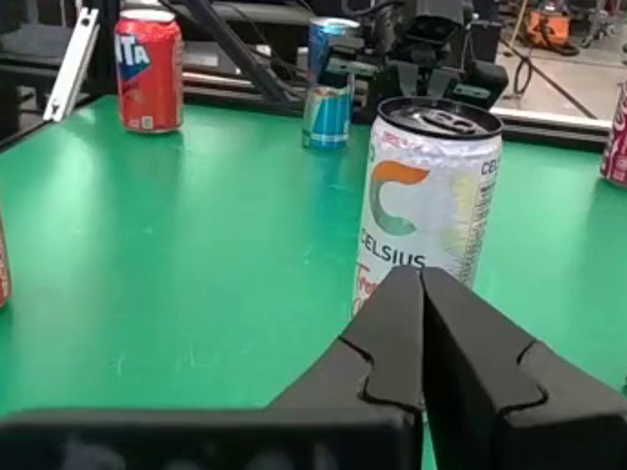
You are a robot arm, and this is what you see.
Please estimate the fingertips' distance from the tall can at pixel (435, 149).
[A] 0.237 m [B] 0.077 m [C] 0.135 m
[C] 0.135 m

